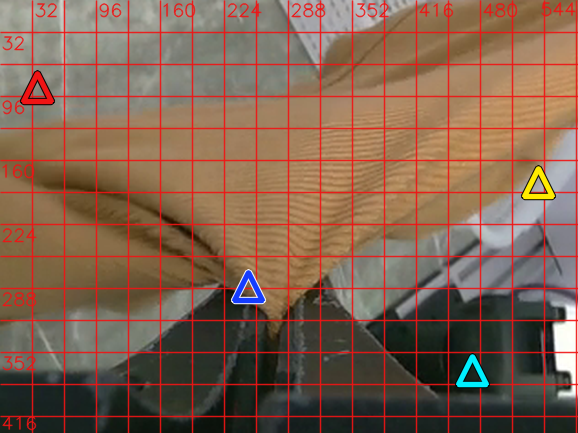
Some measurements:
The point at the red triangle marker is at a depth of 468mm.
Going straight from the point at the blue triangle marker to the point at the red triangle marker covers 400mm.
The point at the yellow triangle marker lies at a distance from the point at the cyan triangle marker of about 225mm.
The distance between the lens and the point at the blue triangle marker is 112mm.
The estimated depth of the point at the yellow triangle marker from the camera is 650mm.
